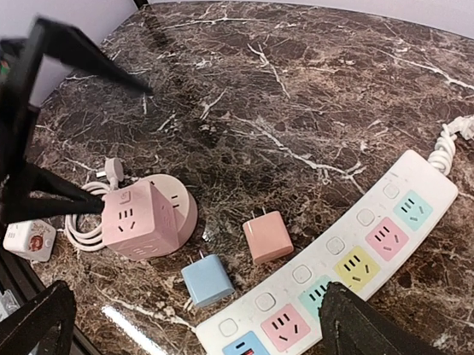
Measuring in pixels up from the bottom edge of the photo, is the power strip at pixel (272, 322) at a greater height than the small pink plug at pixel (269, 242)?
no
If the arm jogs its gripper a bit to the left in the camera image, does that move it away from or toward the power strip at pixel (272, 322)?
away from
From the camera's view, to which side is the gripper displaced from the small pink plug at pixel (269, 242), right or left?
left
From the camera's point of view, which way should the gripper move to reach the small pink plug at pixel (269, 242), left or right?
right
